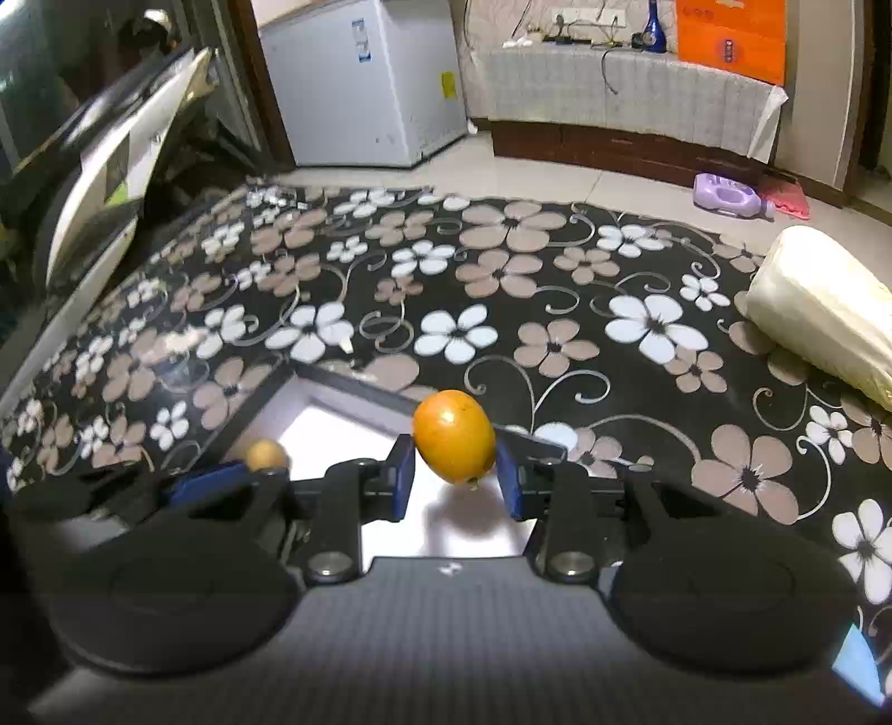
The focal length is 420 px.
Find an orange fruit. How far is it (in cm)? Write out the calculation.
Pixel: (453, 431)
Edges: (431, 395), (477, 478)
Apparent span = √((477 - 431)² + (478 - 395)²) = 95 px
Actual span ≈ 3.3 cm
Distance from the camera = focal length · actual span / apparent span = 420 · 3.3 / 95 = 14.6 cm
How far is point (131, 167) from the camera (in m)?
0.759
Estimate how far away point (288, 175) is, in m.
2.056
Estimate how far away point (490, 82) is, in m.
1.479
